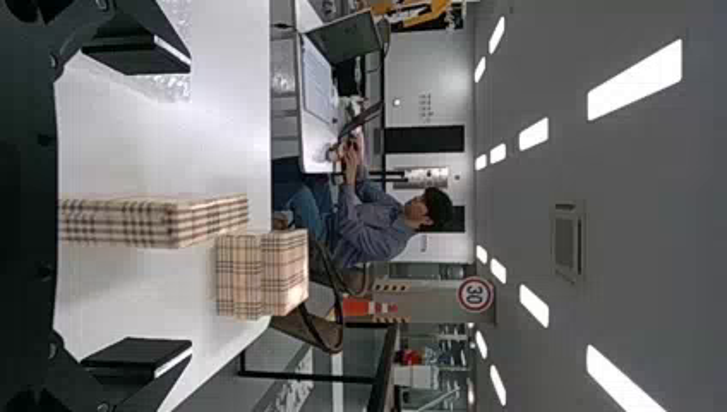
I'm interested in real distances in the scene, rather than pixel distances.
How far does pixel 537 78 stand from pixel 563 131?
1303 millimetres

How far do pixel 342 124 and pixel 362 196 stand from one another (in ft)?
1.79

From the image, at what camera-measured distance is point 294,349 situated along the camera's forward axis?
328.5 cm

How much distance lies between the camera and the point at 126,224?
9.62 inches

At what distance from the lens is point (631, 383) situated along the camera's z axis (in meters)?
2.79

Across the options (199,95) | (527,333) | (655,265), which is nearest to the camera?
(199,95)

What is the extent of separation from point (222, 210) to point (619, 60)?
3.66m

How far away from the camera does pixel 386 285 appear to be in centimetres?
850.4

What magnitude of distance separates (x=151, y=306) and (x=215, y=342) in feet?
0.44

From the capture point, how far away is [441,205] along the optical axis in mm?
1966

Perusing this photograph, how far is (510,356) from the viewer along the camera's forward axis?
6642 millimetres

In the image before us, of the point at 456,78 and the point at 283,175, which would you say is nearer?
the point at 283,175

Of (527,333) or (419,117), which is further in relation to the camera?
(419,117)

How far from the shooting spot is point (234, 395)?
2248 millimetres

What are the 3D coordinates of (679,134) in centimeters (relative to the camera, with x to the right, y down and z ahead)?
(195.3, -43.7, 232.2)

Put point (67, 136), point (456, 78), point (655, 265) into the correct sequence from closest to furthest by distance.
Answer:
point (67, 136) → point (655, 265) → point (456, 78)

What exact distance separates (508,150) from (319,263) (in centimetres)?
557.3

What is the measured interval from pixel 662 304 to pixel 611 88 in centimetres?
174.2

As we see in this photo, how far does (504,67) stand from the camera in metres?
6.97

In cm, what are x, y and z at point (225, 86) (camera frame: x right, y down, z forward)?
(-20.1, -16.4, 51.8)

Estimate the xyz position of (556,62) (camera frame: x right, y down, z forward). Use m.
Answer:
(2.225, -1.686, 4.401)

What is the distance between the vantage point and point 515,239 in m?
6.26
